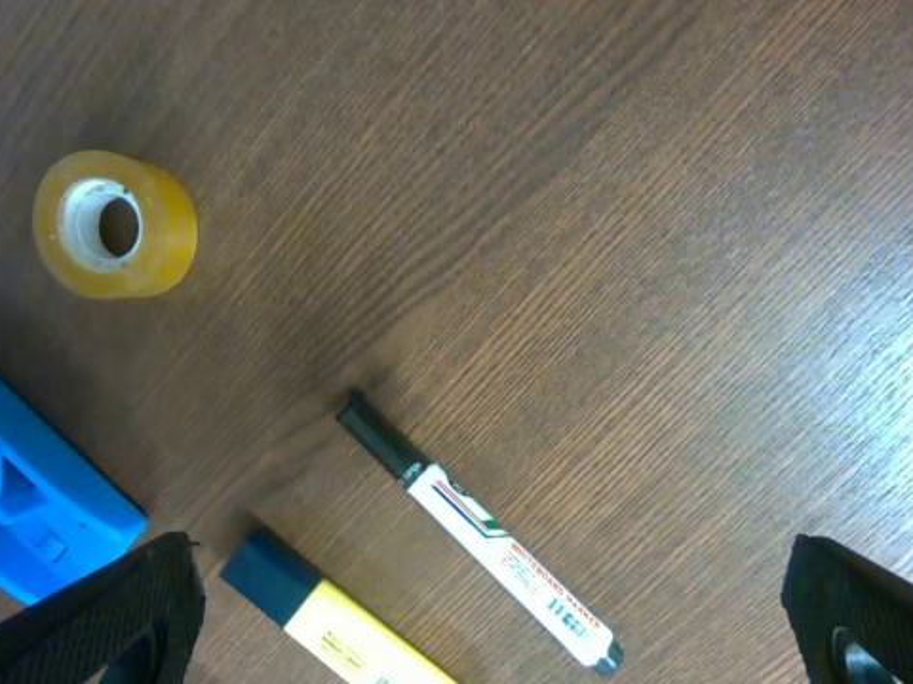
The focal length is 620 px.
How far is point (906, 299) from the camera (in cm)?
21.2
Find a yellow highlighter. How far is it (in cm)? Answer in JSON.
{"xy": [269, 572], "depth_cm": 23.4}
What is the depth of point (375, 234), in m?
0.23
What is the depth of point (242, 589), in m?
0.24
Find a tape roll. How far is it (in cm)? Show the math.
Location: (96, 179)
Opposite edges: (35, 224), (194, 224)
Size in the image = 194 - 35 = 159 px
Actual size ≈ 5.8 cm
Distance = focal length · actual size / size in the image = 620 · 5.8 / 159 = 22.6 cm
